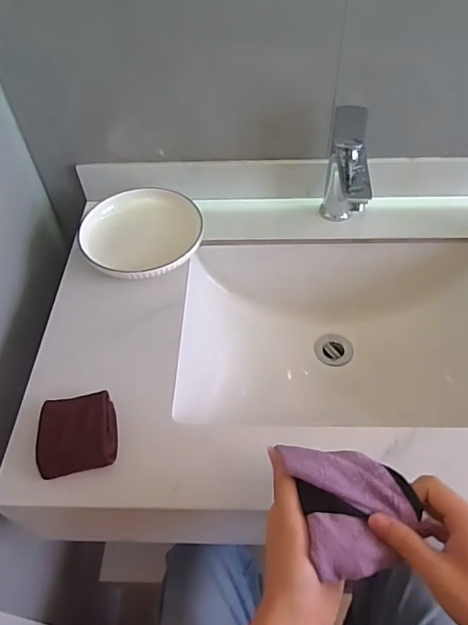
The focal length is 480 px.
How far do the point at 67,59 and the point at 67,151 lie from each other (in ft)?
0.412

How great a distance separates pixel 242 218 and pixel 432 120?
1.312 feet

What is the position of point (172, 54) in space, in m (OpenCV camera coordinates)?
(-0.096, -0.396, 0.770)

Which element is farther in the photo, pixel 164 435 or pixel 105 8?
pixel 105 8

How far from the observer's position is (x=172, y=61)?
30.50 inches

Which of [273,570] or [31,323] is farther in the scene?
[31,323]

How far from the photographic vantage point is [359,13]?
78.0cm

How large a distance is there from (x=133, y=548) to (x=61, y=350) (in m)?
0.480

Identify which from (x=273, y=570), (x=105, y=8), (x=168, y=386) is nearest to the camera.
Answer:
(x=273, y=570)

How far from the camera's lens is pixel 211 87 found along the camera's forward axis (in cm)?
79.8

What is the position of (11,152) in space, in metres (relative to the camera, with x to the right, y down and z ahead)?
(-0.306, -0.218, 0.679)

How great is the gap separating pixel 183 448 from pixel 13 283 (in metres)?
0.359

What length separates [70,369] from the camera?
58.7cm

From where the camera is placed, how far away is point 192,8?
0.736 m

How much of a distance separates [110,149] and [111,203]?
0.473 ft

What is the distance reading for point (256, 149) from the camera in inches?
33.30

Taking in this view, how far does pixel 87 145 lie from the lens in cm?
78.2

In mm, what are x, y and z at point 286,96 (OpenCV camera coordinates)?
(85, -349, 805)

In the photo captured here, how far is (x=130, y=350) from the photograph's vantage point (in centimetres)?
61.3

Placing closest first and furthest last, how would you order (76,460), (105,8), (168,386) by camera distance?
1. (76,460)
2. (168,386)
3. (105,8)

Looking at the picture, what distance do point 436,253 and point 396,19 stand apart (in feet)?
1.232

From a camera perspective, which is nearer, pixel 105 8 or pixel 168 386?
pixel 168 386

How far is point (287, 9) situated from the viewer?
2.425 ft
